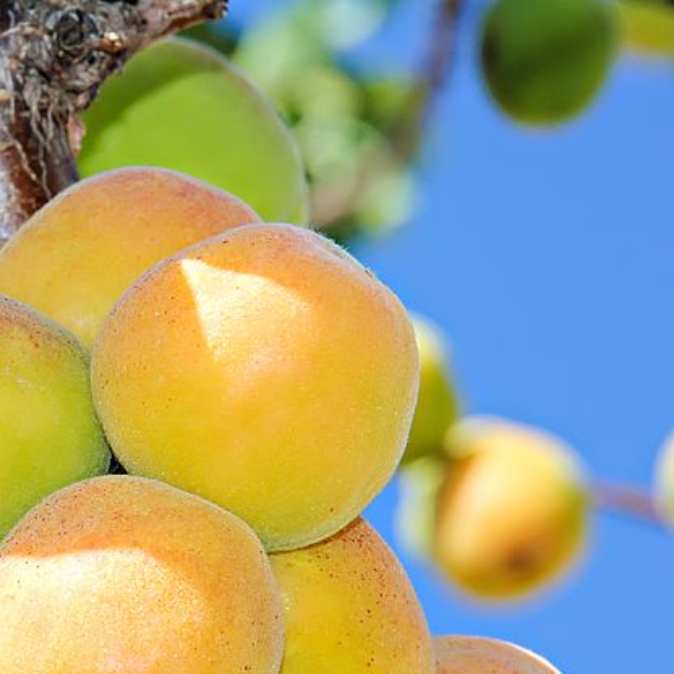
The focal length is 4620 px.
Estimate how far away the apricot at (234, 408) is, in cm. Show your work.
Edges: (90, 385), (419, 385)
Real size ≈ 4.1 cm
Apparent size = 419 - 90 = 329 px
Distance = focal length × real size / apparent size = 4620 × 4.1 / 329 = 57.6 cm
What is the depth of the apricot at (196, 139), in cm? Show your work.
Edges: (84, 115), (304, 168)
Real size ≈ 3.4 cm
Apparent size = √((304 - 84)² + (168 - 115)²) = 226 px
Distance = focal length × real size / apparent size = 4620 × 3.4 / 226 = 69.5 cm
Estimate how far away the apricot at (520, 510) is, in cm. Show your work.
Edges: (499, 420), (499, 602)
Real size ≈ 7.8 cm
Apparent size = 602 - 420 = 182 px
Distance = focal length × real size / apparent size = 4620 × 7.8 / 182 = 198.0 cm
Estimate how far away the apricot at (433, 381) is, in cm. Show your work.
Edges: (419, 315), (411, 463)
Real size ≈ 5.5 cm
Apparent size = √((419 - 411)² + (463 - 315)²) = 148 px
Distance = focal length × real size / apparent size = 4620 × 5.5 / 148 = 171.7 cm
